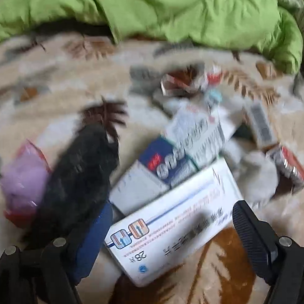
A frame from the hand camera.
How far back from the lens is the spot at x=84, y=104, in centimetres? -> 22.6 centimetres from the camera.
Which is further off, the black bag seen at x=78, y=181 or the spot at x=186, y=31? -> The spot at x=186, y=31 is deeper.
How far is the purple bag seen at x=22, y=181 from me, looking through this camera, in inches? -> About 4.6 inches.
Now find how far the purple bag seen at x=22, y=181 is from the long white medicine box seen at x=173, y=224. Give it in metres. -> approx 0.117 metres
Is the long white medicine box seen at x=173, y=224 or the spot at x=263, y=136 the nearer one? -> The long white medicine box seen at x=173, y=224.
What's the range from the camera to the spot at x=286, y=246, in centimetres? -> Its depth is about 5.5 centimetres.
